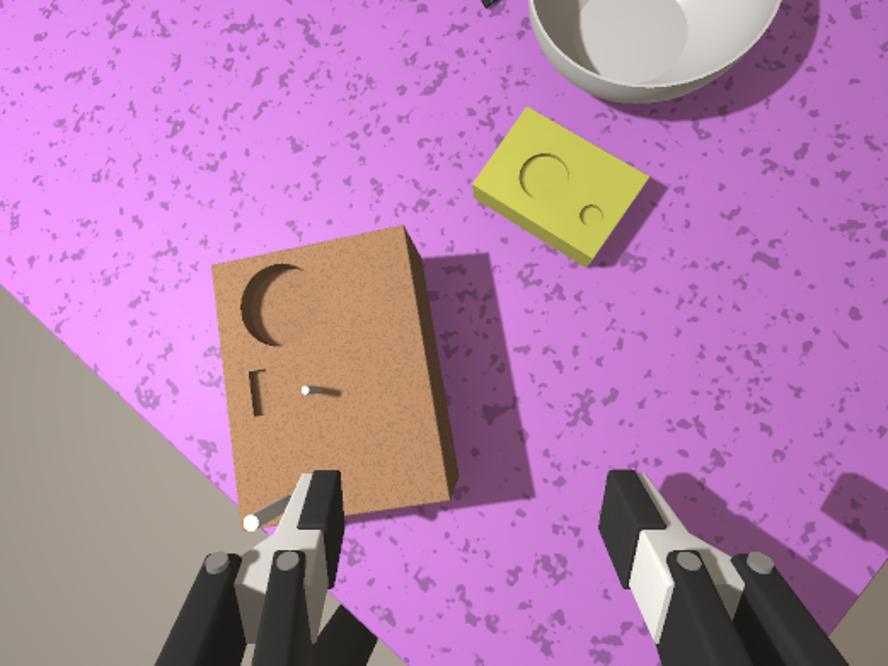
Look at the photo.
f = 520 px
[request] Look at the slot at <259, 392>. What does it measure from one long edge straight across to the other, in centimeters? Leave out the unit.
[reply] 1.0
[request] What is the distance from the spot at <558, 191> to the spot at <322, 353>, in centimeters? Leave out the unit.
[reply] 17.9
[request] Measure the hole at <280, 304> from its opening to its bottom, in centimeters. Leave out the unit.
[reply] 1.3
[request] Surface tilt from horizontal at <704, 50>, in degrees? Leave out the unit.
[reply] 40
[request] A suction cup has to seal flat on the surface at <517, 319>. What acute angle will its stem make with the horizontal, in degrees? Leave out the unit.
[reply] 90
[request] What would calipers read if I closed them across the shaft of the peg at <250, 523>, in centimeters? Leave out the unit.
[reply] 0.7
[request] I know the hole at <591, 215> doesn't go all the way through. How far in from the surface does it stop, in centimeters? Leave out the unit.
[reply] 0.4
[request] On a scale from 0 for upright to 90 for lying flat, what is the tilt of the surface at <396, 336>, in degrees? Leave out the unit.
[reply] 90
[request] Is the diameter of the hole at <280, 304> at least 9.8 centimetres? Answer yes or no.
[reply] no
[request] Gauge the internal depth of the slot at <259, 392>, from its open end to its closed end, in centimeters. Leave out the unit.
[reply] 0.6
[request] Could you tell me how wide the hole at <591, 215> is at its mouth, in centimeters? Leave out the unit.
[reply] 1.4
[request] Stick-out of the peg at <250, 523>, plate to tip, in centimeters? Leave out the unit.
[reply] 4.3
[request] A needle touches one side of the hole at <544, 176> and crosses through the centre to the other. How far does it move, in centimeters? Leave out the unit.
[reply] 3.1
